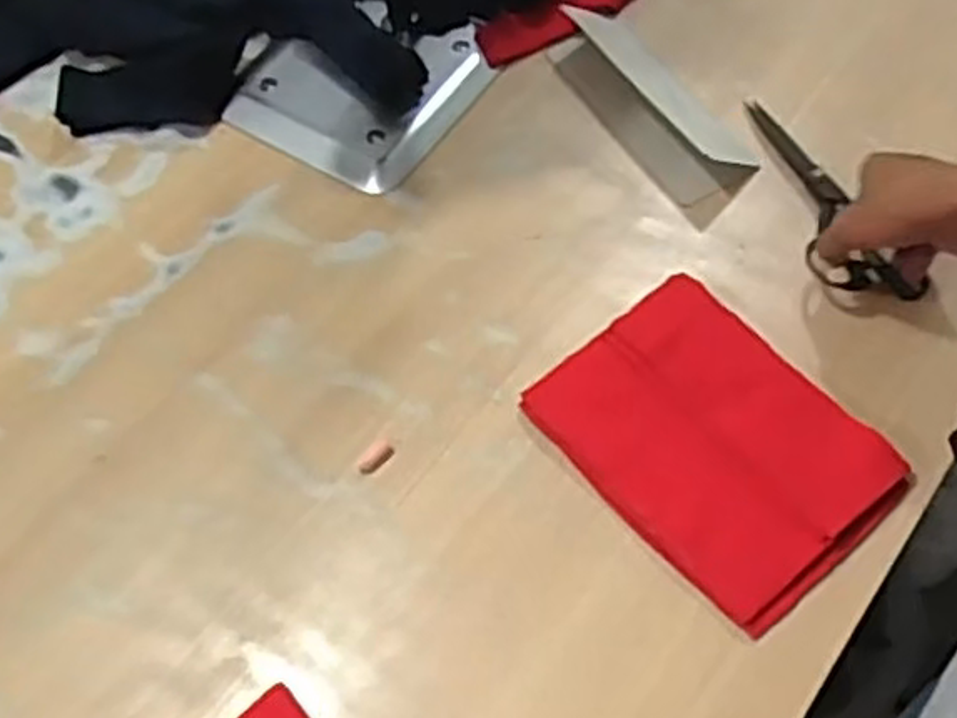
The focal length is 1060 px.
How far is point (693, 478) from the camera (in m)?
0.700
